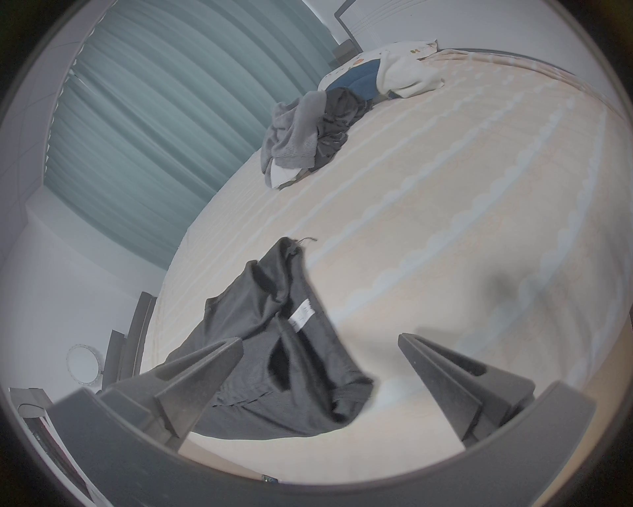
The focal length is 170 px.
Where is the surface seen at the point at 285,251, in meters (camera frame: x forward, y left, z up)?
(0.224, 0.040, 0.004)

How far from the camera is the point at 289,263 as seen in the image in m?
0.213

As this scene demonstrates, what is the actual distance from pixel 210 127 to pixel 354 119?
1.424 metres

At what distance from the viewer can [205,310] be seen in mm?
257

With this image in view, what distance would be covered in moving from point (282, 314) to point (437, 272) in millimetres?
153

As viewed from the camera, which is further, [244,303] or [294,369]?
[244,303]

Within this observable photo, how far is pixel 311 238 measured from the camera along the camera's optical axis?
8.81 inches

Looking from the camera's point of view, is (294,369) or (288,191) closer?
(294,369)

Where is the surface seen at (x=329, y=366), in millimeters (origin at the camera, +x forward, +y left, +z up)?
(122, -11, -90)

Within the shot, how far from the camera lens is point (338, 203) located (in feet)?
0.742

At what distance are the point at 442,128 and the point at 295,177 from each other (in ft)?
0.897

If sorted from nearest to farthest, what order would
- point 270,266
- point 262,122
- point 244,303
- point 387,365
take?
point 387,365
point 244,303
point 270,266
point 262,122

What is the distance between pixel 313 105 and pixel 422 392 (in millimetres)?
444

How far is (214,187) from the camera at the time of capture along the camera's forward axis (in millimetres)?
1461

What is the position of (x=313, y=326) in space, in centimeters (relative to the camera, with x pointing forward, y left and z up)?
(15.3, 0.2, -6.8)

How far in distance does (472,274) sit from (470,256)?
0.014 metres

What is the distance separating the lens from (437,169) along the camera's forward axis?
0.154 m

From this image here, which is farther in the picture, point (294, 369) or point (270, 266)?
point (270, 266)

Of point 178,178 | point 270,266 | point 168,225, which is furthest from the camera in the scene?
point 168,225

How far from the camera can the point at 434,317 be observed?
102 mm

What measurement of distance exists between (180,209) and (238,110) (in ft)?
3.822

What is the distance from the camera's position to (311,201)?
0.880ft

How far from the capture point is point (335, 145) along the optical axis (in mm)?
302
